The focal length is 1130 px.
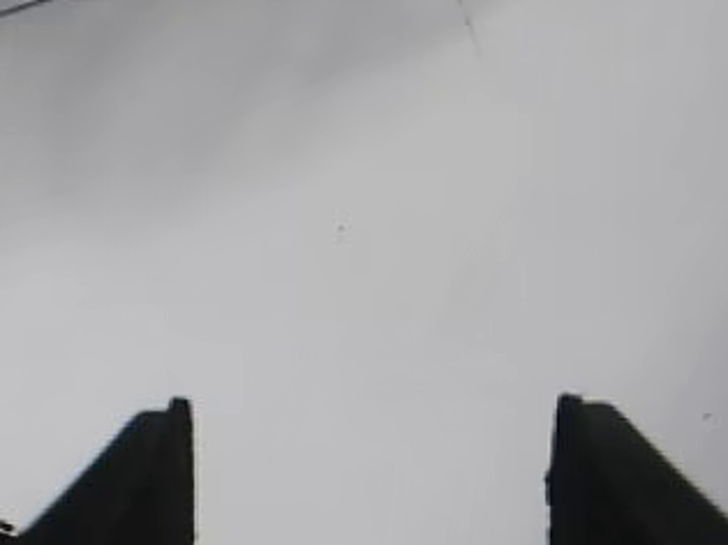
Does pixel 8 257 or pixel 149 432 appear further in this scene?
pixel 8 257

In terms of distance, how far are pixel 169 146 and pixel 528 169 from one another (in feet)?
0.38

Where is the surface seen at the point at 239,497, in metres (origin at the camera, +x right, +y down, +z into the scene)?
(-0.040, 0.072, 0.368)

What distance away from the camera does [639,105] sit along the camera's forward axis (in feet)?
1.14

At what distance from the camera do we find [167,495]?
0.346 ft

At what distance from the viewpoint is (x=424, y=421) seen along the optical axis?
35.9cm

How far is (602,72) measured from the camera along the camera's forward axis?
1.148ft

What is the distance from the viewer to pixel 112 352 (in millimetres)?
373

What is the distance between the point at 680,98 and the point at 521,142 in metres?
0.05

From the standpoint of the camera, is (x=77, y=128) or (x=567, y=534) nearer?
(x=567, y=534)

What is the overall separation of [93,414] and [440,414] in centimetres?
11.4

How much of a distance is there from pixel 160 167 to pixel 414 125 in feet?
0.28

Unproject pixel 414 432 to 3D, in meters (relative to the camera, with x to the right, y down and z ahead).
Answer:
(0.016, 0.051, 0.359)

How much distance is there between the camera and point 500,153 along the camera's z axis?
35.5cm

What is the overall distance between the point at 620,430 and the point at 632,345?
0.807 feet

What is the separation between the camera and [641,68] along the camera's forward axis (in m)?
0.35

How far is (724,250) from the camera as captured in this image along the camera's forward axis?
34.6cm

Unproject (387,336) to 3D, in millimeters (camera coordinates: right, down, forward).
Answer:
(7, 20, 360)

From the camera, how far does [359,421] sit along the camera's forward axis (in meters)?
0.36

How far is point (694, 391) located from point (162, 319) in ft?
0.56

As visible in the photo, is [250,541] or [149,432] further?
[250,541]
